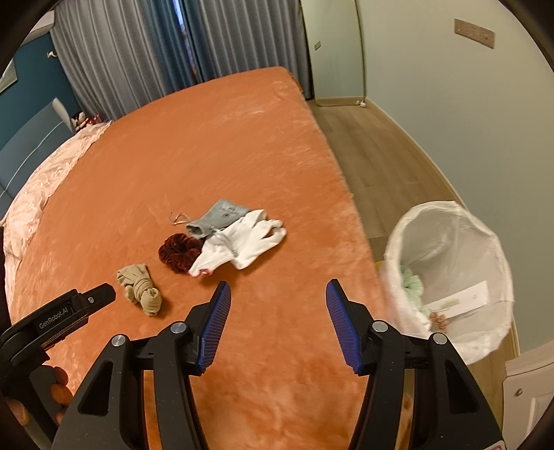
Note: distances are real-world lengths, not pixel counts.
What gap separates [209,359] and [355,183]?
3.652 feet

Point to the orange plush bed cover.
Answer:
(242, 145)

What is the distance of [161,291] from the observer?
0.30 meters

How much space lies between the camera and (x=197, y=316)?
89 mm

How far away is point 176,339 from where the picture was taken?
2.76 inches

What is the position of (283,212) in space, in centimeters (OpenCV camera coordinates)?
(0.8, -3.4, 35.1)

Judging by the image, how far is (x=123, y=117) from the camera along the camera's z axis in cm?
115.6

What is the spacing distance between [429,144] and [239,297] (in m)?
1.35

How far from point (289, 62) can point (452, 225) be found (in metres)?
1.82

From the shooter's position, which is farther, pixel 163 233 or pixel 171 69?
pixel 171 69

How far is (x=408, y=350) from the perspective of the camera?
6.6 centimetres

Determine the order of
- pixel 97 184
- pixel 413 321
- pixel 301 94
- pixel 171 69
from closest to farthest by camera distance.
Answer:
pixel 413 321
pixel 97 184
pixel 301 94
pixel 171 69

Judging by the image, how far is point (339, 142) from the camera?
1293mm

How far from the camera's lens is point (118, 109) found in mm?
1450

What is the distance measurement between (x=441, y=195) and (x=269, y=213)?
3.638ft

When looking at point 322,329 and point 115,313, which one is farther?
point 115,313

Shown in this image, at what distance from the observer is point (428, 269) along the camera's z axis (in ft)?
1.23

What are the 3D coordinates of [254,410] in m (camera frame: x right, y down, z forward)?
(-0.027, 0.205, 0.184)
